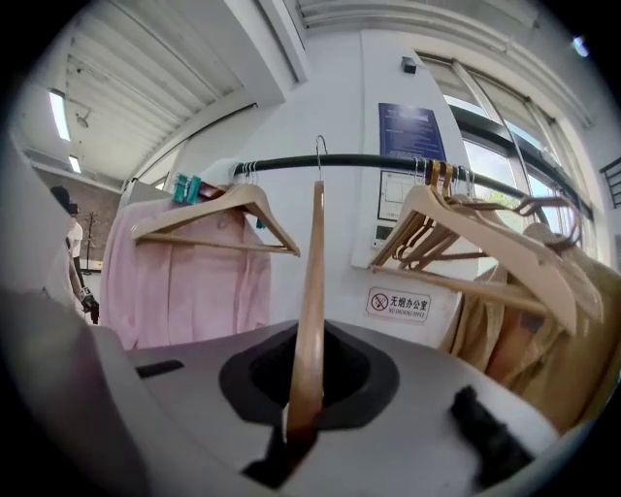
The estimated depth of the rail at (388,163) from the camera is 23.9 cm.
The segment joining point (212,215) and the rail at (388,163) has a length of 41.4 cm.
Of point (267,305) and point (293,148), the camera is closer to point (267,305).
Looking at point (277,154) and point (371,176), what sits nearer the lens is point (371,176).
